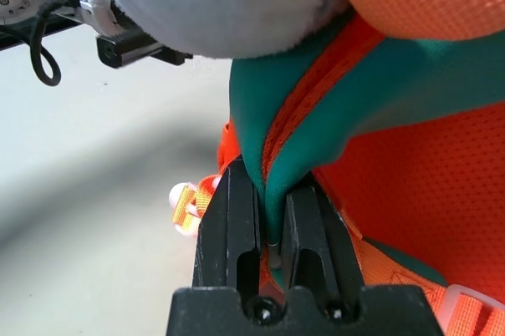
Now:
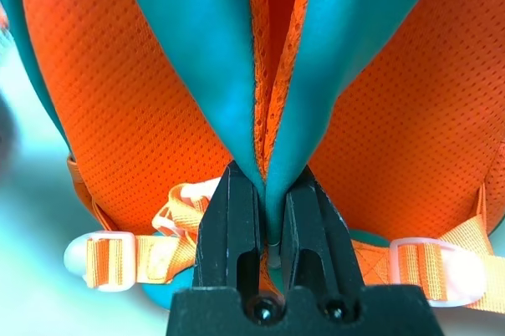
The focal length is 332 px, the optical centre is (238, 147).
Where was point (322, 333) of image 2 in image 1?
on the gripper
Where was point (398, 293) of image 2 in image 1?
on the gripper
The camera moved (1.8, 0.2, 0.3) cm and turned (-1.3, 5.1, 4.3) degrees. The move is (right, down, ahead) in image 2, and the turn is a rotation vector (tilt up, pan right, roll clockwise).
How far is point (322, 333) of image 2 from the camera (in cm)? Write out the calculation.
Same point in image 1: it moves with the camera, so can't triangulate
Depth ≈ 6.0 cm
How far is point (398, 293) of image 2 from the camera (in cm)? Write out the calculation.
Same point in image 1: it moves with the camera, so can't triangulate
Depth ≈ 6.5 cm
